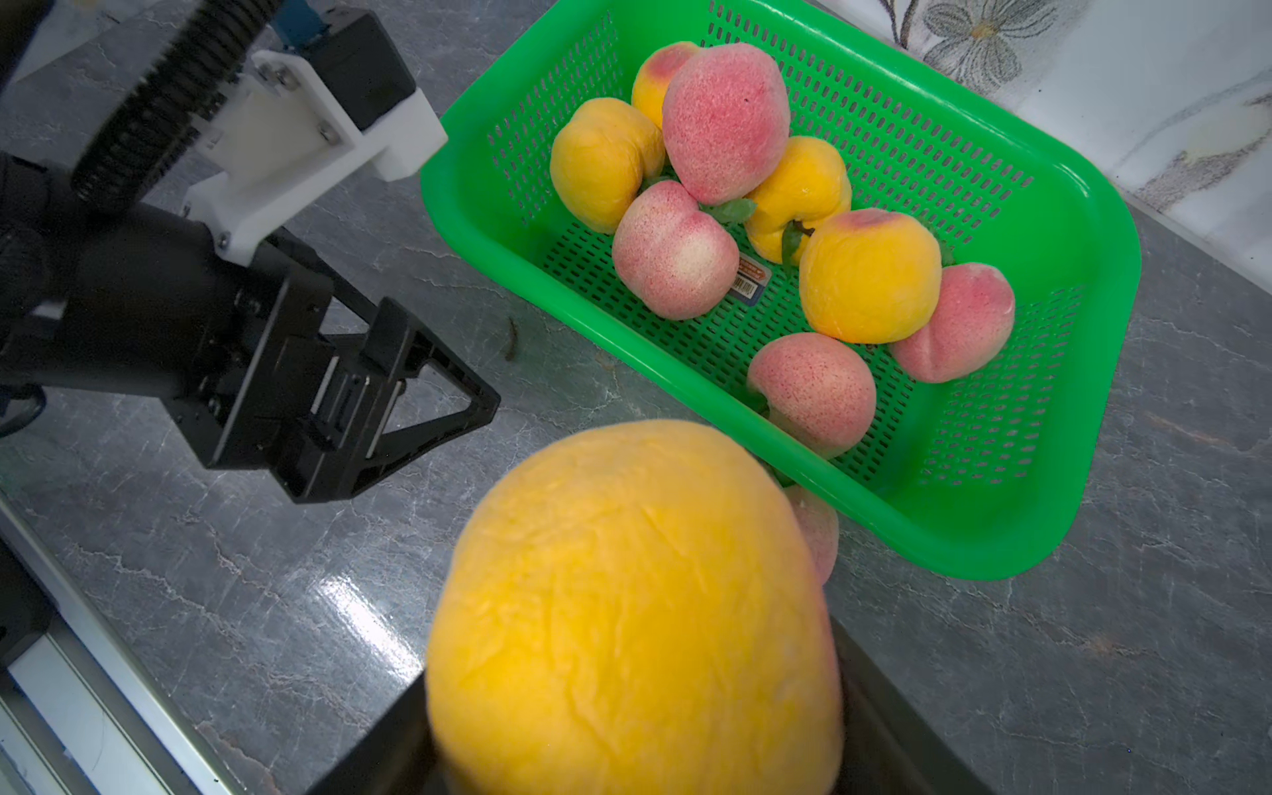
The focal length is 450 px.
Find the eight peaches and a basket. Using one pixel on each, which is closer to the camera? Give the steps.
Eight peaches: pixel (867, 276), depth ~ 24.2 cm
Basket: pixel (964, 544), depth ~ 20.9 cm
Comparison: 20.9 < 24.2
Closer to the camera: basket
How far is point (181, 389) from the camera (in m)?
0.144
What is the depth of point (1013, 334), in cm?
29.2
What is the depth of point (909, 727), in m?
0.068
